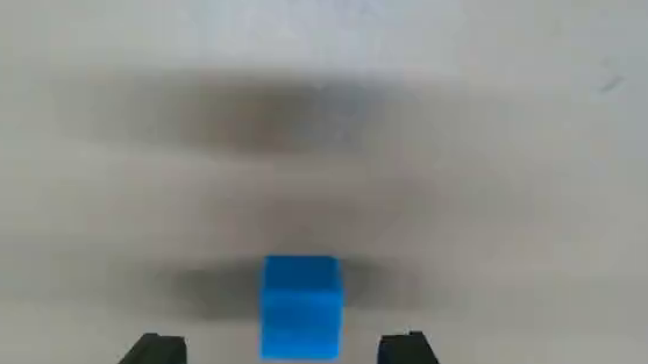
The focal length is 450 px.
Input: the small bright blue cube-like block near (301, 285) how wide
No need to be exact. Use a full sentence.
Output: The small bright blue cube-like block near (301, 285) is approximately 3 cm in width.
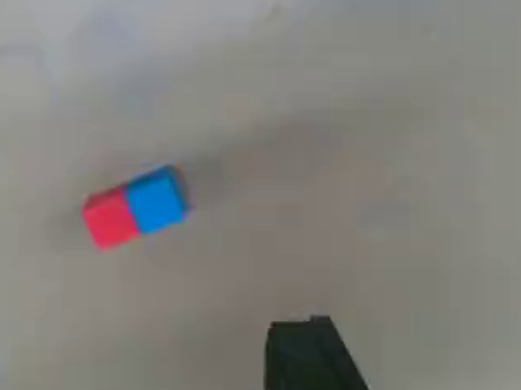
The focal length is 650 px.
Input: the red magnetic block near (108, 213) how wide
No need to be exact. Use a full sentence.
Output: The red magnetic block near (108, 213) is approximately 4 cm in width.
